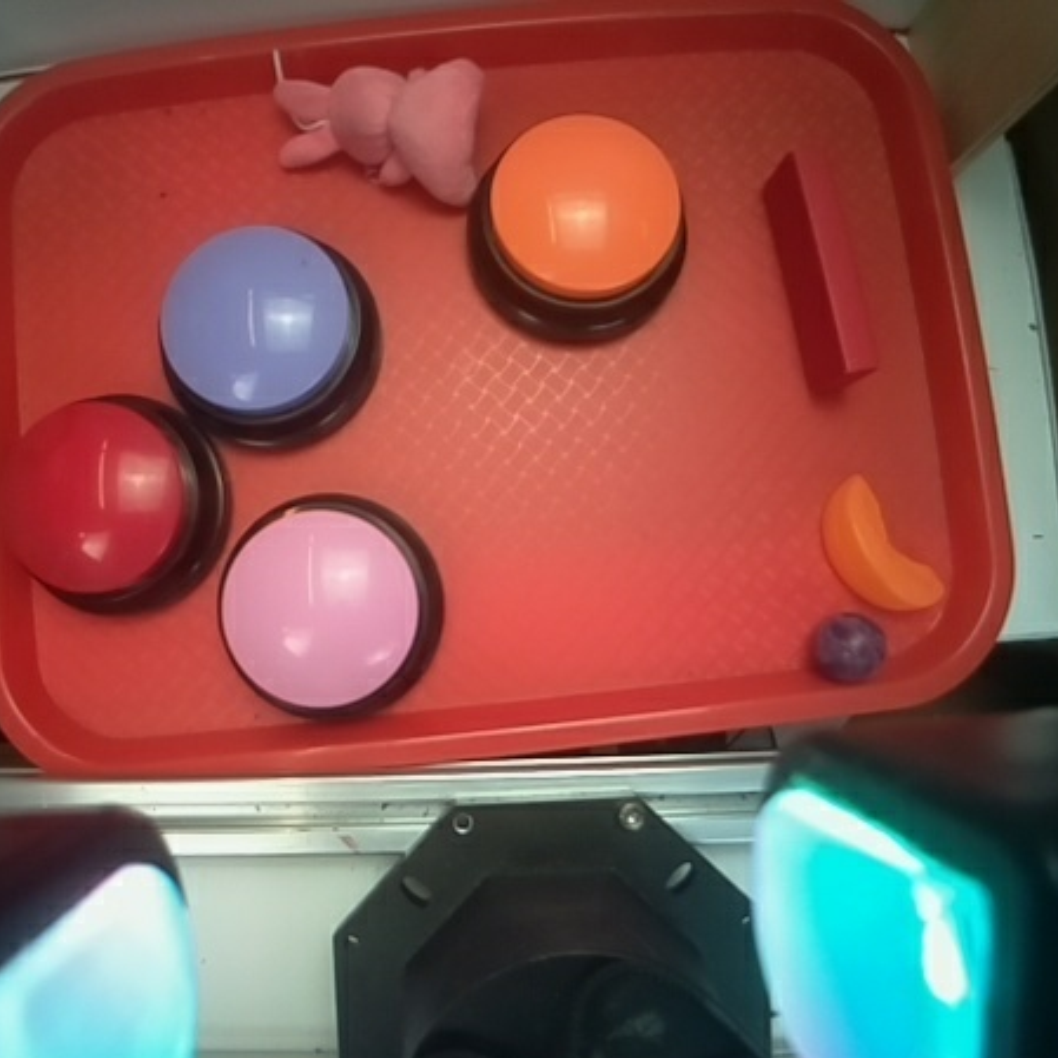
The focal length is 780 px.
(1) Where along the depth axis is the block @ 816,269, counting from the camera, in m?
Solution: 0.294 m
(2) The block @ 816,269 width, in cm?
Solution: 2.8 cm
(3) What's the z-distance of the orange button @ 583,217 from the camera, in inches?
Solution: 11.1 in
